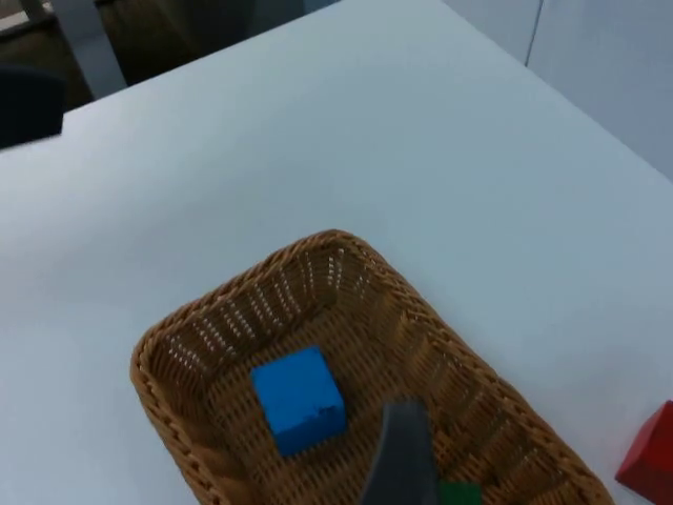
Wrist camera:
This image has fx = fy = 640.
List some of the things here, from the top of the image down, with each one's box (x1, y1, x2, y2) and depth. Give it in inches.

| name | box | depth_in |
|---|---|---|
| brown wicker basket | [131, 231, 613, 505] | 19.2 |
| blue cube | [251, 346, 346, 456] | 16.5 |
| red cube | [616, 401, 673, 505] | 16.1 |

